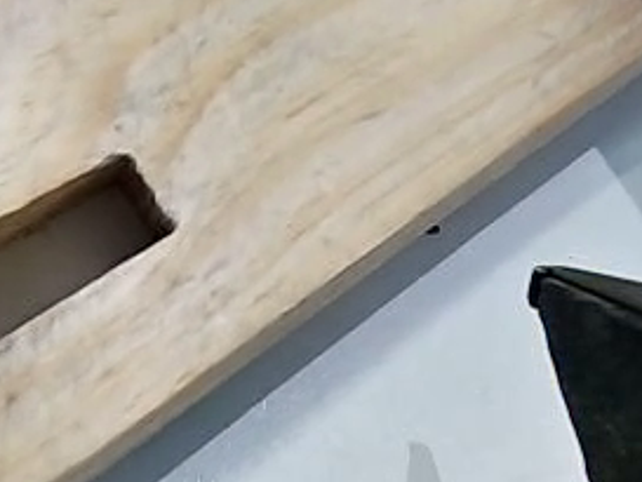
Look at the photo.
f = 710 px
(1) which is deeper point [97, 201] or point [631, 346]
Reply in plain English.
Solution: Point [97, 201], I'd say.
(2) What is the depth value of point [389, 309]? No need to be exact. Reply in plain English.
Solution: Point [389, 309] sits about 13 cm away.
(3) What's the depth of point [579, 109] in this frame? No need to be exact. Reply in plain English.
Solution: 13 cm.
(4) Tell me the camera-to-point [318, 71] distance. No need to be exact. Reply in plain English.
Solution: The camera is 12 cm from point [318, 71].
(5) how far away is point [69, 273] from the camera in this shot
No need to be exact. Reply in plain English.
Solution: Maybe 10 cm.
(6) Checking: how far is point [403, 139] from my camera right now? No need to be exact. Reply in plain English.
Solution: I'd estimate 12 cm.
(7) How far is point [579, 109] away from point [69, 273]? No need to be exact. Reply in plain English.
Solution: Straight line: 9 cm.
